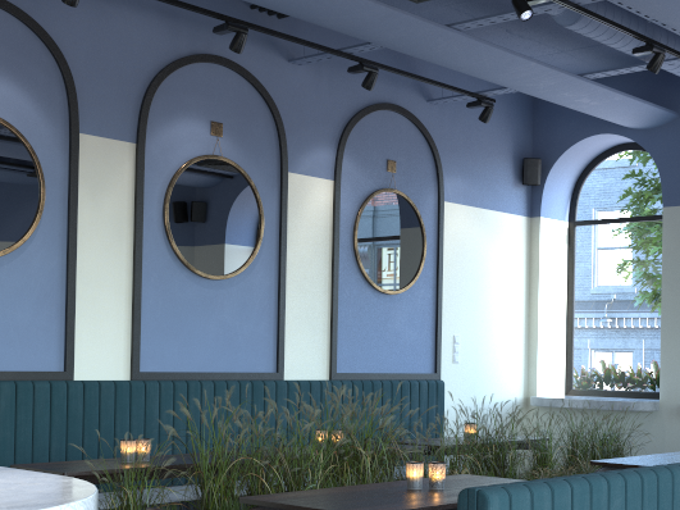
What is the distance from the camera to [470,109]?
1008cm

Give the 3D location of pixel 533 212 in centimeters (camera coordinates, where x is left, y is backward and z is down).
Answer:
(-182, -1064, -41)

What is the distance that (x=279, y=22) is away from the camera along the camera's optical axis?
8536mm

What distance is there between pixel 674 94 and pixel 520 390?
3.00 meters

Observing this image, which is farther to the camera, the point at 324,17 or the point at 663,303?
the point at 663,303

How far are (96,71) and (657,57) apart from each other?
3.62 metres

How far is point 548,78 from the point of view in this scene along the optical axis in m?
8.41

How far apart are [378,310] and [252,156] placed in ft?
5.54

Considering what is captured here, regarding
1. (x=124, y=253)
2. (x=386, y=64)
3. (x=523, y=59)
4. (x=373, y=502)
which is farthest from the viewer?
(x=386, y=64)

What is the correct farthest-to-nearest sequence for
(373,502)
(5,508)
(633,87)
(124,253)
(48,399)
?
(633,87) > (124,253) > (48,399) > (373,502) > (5,508)

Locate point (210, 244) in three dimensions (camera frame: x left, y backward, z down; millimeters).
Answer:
(879, -7959, -69)

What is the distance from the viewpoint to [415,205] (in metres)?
9.46

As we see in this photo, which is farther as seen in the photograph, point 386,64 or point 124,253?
point 386,64

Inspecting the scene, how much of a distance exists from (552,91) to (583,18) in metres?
1.23

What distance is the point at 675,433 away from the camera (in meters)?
9.37

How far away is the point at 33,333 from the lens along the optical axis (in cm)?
701

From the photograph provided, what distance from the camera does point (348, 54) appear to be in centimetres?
825

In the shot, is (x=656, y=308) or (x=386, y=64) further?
(x=656, y=308)

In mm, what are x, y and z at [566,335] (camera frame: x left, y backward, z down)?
(-2188, -10816, 767)

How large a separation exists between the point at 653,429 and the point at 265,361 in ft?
11.6

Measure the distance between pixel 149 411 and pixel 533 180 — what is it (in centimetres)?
461

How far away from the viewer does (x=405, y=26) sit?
7286 millimetres

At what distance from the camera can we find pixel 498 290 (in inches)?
404
